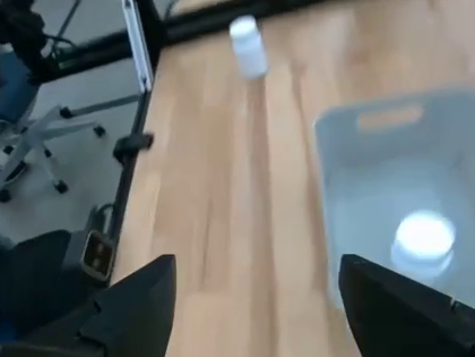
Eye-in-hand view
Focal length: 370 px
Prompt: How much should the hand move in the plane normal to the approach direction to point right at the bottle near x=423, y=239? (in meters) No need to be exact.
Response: right by 0.13, down by 0.05

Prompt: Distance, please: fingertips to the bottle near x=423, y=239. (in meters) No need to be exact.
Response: 0.19

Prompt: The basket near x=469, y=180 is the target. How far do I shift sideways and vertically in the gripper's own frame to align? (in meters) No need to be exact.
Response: right by 0.22, down by 0.04

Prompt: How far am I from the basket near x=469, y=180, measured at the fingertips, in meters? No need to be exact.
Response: 0.32

